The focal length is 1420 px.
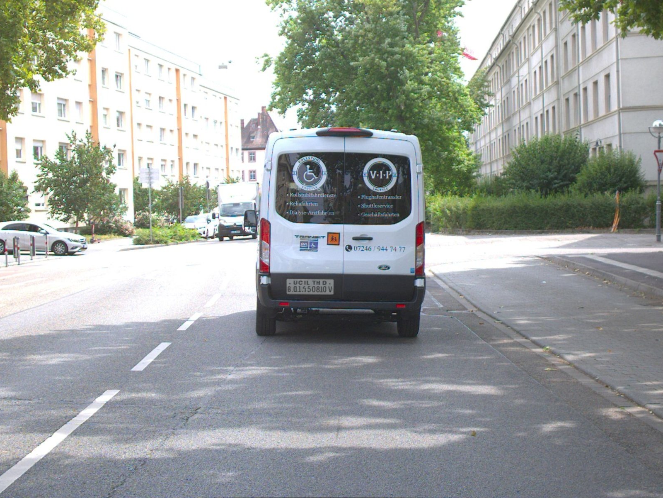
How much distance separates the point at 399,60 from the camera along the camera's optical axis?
7187 centimetres

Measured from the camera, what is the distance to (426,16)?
7609 cm

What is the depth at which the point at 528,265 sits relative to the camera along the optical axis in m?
31.1

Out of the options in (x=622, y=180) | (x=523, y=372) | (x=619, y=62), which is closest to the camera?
(x=523, y=372)

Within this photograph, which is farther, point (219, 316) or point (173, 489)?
point (219, 316)

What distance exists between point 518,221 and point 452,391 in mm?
43408

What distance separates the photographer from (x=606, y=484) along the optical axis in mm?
8254

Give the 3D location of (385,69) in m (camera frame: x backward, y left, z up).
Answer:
(-72.83, -2.76, 9.13)

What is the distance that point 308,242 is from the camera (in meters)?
16.0

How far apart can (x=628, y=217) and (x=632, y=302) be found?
94.1 feet

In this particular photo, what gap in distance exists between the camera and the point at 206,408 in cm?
1107

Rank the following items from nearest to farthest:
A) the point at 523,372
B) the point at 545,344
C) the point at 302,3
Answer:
the point at 523,372 → the point at 545,344 → the point at 302,3

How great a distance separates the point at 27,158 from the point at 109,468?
72.5 m

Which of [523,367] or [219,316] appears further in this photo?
[219,316]

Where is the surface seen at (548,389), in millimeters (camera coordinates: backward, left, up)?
(-12528, -1914, -1223)

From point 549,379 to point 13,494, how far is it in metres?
6.62

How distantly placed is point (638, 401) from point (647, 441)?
2113 millimetres

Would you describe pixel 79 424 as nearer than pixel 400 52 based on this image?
Yes

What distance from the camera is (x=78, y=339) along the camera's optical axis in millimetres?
16765

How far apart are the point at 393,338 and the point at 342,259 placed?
166 cm

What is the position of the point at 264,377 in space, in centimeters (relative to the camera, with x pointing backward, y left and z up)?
(-1315, 62, -117)

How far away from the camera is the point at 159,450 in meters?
9.28

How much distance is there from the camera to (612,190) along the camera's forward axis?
50721 millimetres
